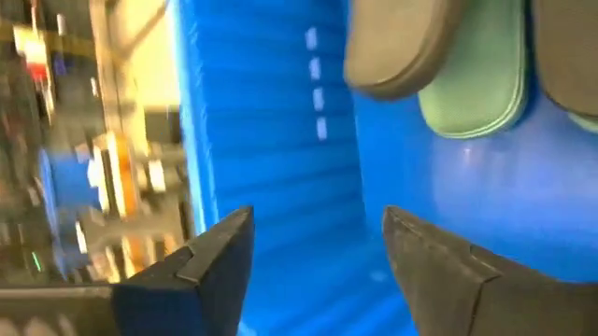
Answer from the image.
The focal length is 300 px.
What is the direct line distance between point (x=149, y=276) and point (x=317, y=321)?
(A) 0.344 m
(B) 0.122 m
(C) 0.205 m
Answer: C
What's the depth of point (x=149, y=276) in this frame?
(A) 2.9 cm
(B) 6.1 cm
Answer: B
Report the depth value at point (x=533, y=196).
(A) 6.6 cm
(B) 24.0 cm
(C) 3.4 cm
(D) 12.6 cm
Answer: B
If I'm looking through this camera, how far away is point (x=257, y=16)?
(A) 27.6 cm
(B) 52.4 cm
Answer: A
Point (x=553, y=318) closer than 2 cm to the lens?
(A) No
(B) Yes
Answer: A
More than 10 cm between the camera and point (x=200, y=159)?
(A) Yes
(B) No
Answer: A
